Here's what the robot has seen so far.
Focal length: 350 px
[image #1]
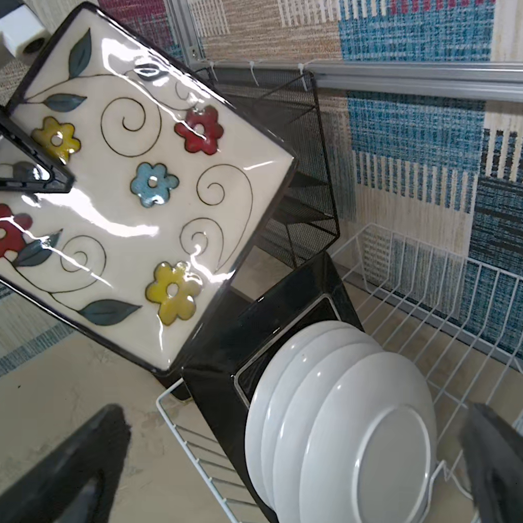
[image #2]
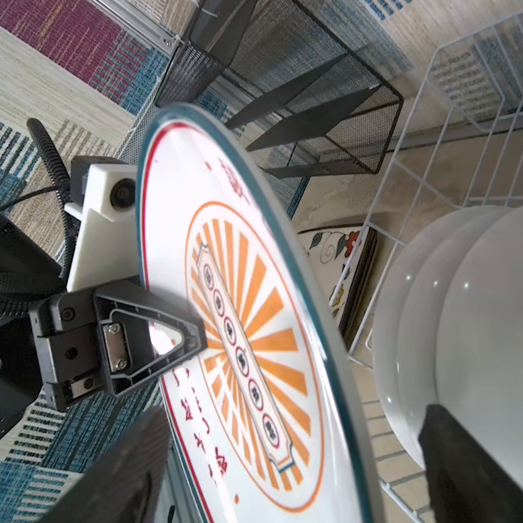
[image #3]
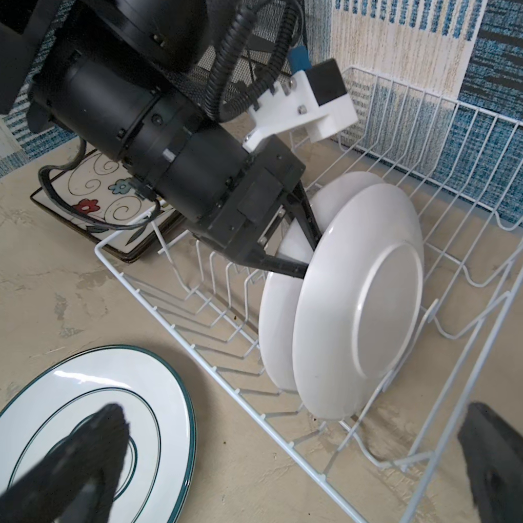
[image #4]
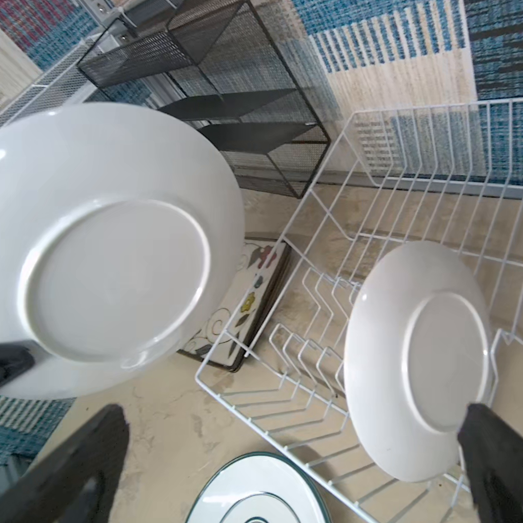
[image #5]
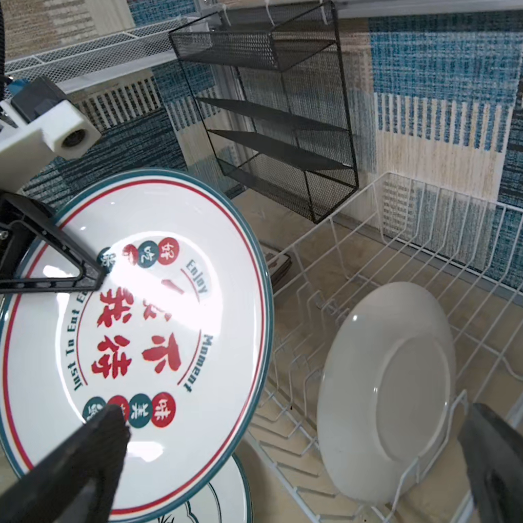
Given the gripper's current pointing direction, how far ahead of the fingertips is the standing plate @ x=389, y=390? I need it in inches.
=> The standing plate @ x=389, y=390 lies ahead of the gripper tips, along the gripper axis, by 5.8 in.
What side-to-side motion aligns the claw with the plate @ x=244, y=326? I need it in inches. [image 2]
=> The side-to-side move that centers the gripper on the plate @ x=244, y=326 is 0.8 in to the left.
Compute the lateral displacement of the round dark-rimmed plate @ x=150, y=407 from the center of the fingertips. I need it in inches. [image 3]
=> The left/right displacement of the round dark-rimmed plate @ x=150, y=407 relative to the tool tip is 5.5 in to the left.
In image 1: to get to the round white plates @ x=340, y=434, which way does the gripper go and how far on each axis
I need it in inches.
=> My fingers reach the round white plates @ x=340, y=434 once I move 1.7 in to the right, 7.9 in down and 5.3 in forward.
